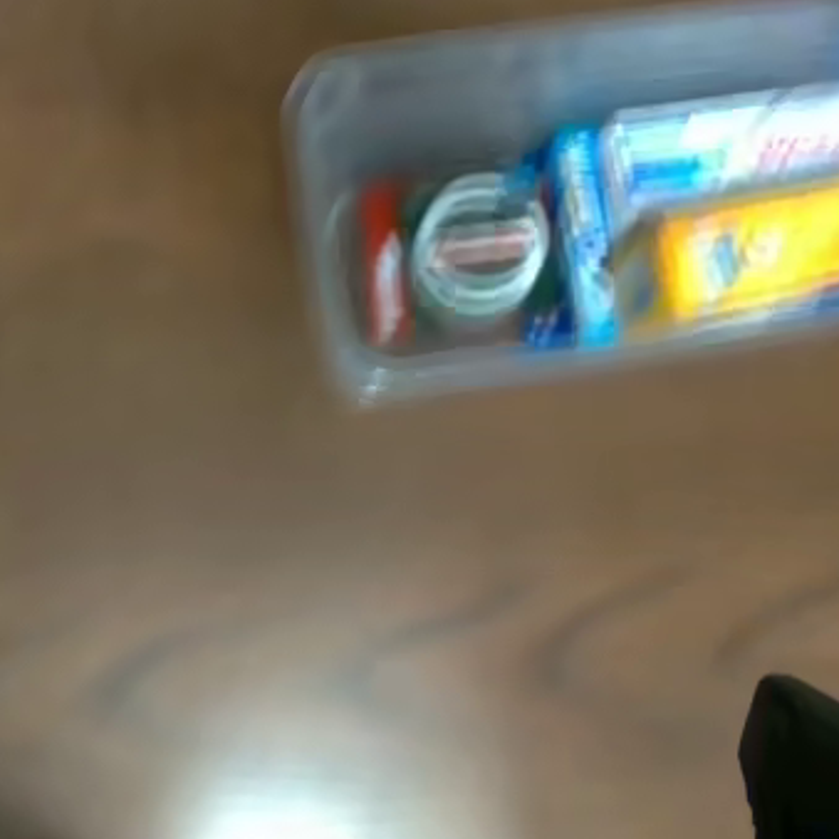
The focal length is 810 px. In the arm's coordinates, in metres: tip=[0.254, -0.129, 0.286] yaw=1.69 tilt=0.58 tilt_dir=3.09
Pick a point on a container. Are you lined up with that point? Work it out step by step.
Container: at (431, 105)
Spot straight below the gripper: (272, 578)
Error right in the picture ≈ 0.063 m
Error up in the picture ≈ 0.205 m
Picture right, in the arm's axes = (cos(yaw), sin(yaw)) = (cos(1.69), sin(1.69)) = (-0.119, 0.993)
Picture up, in the arm's axes = (-sin(yaw), cos(yaw)) = (-0.993, -0.119)
Move = error right * picture right + error up * picture up = 0.063 * (-0.119, 0.993) + 0.205 * (-0.993, -0.119) = (-0.211, 0.038) m
Target = tip + move = (0.254, -0.129) + (-0.211, 0.038) = (0.043, -0.091) m
Distance to move = sqrt((-0.211)^2 + 0.038^2) = 0.214 m
Lined up (within 0.02 m)? 0.214 >= 0.02, so no
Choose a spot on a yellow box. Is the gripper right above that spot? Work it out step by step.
Yellow box: at (736, 258)
Spot straight below the gripper: (272, 578)
Error right in the picture ≈ 0.184 m
Error up in the picture ≈ 0.135 m
Picture right, in the arm's axes = (cos(yaw), sin(yaw)) = (cos(1.69), sin(1.69)) = (-0.119, 0.993)
Picture up, in the arm's axes = (-sin(yaw), cos(yaw)) = (-0.993, -0.119)
Move = error right * picture right + error up * picture up = 0.184 * (-0.119, 0.993) + 0.135 * (-0.993, -0.119) = (-0.156, 0.167) m
Target = tip + move = (0.254, -0.129) + (-0.156, 0.167) = (0.098, 0.038) m
Distance to move = sqrt((-0.156)^2 + 0.167^2) = 0.229 m
Lined up (within 0.02 m)? 0.229 >= 0.02, so no
